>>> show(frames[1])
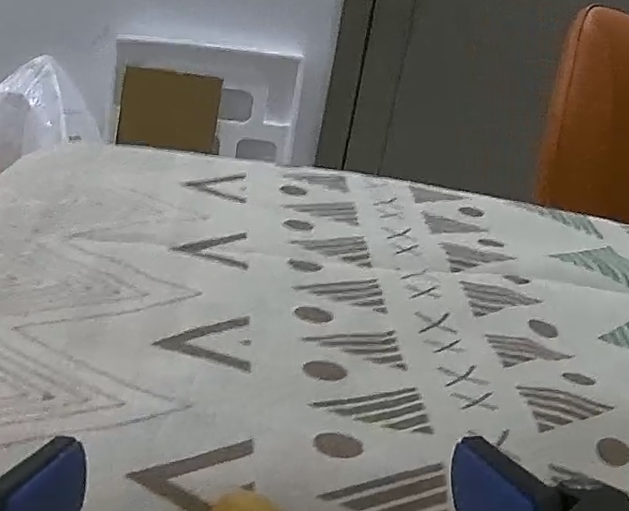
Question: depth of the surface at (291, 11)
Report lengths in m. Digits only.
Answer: 1.55

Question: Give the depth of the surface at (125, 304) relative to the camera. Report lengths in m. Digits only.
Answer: 0.31

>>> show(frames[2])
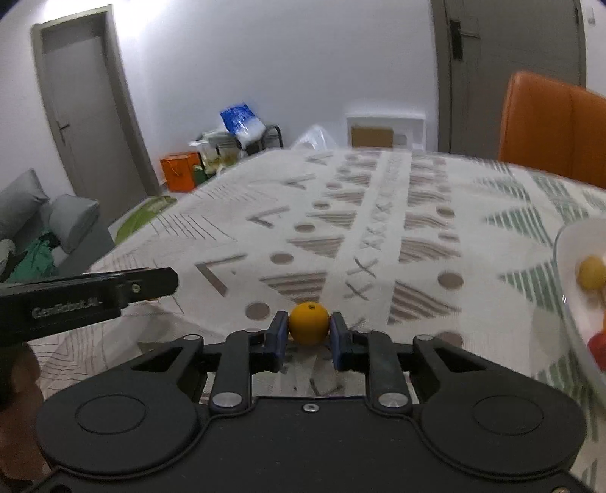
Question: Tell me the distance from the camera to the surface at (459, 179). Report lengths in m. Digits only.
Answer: 0.29

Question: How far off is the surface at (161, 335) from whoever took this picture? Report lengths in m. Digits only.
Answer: 0.18

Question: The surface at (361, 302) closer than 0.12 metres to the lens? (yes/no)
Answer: No.

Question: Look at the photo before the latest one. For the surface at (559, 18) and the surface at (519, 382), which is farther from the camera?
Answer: surface at (559, 18)

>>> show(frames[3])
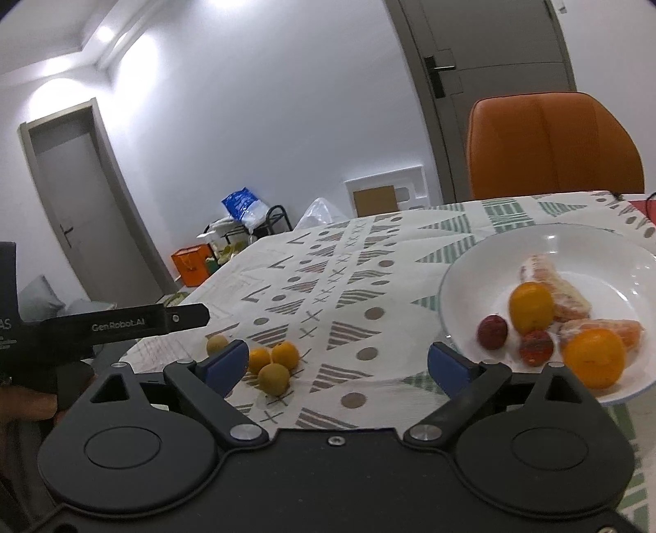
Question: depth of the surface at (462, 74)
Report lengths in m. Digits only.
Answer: 1.20

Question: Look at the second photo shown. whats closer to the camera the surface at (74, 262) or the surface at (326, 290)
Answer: surface at (326, 290)

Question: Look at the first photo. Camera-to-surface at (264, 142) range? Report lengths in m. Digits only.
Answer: 1.66

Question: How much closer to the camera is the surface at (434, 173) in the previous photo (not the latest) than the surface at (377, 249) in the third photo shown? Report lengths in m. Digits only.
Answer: 0.08

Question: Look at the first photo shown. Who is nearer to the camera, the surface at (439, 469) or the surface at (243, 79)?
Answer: surface at (439, 469)

